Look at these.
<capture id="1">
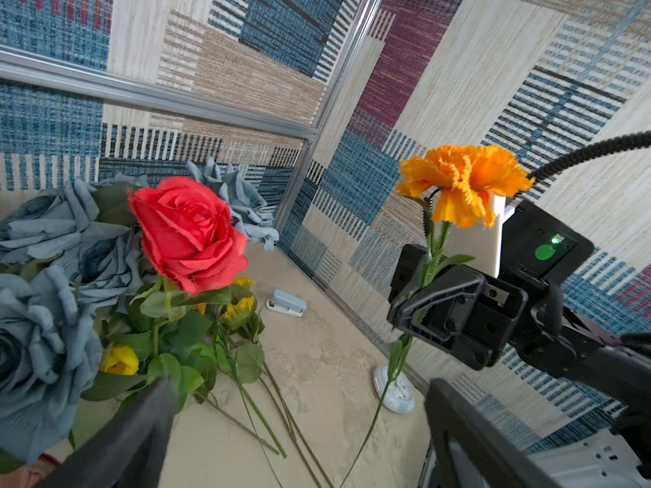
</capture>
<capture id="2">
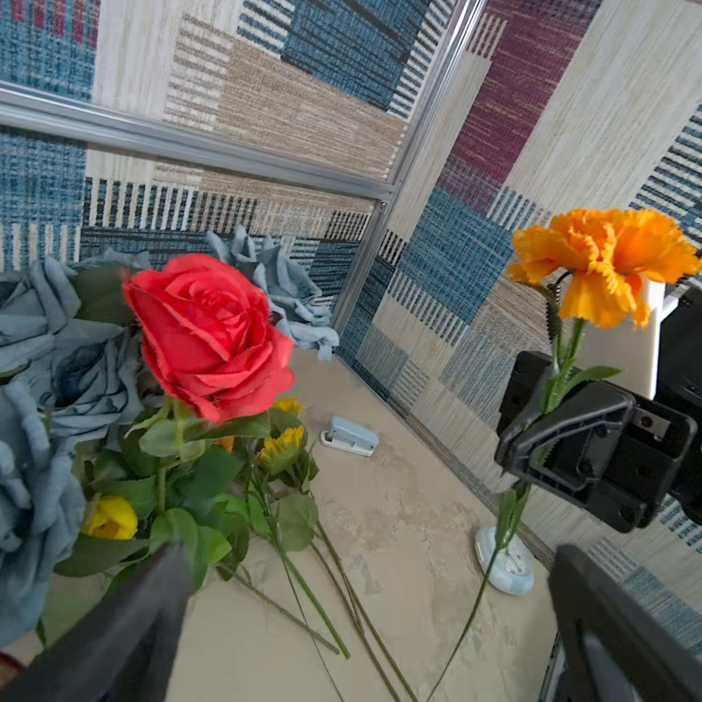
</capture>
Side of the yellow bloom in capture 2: right.
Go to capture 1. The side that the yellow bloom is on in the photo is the right.
